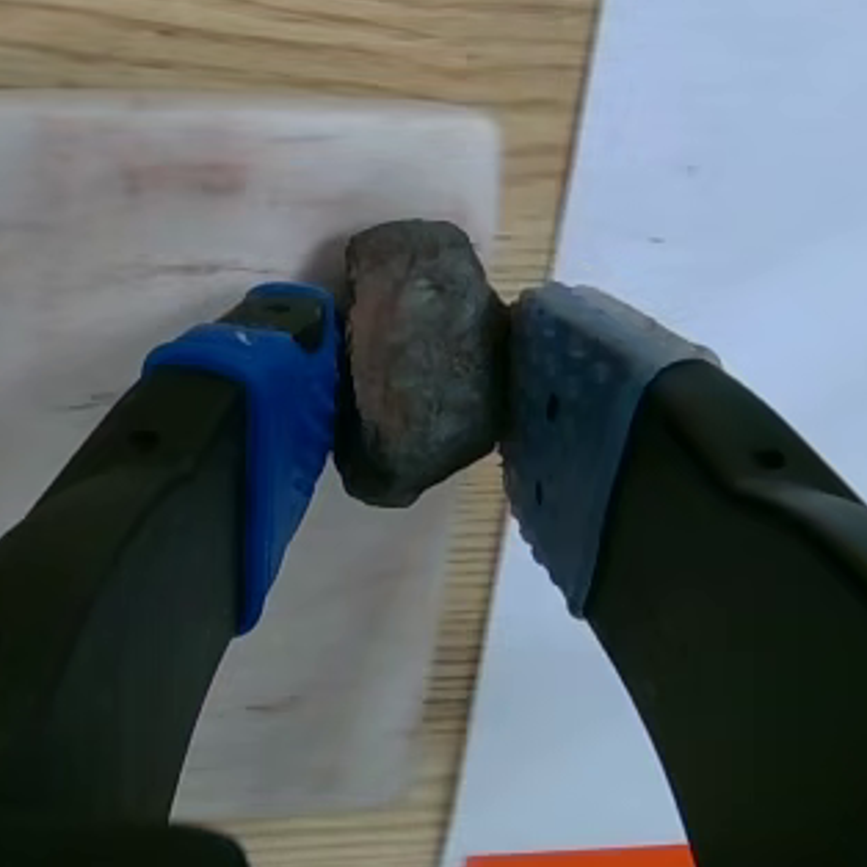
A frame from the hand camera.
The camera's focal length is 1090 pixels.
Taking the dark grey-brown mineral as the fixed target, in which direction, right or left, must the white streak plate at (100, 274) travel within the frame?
right

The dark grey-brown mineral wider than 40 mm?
nope

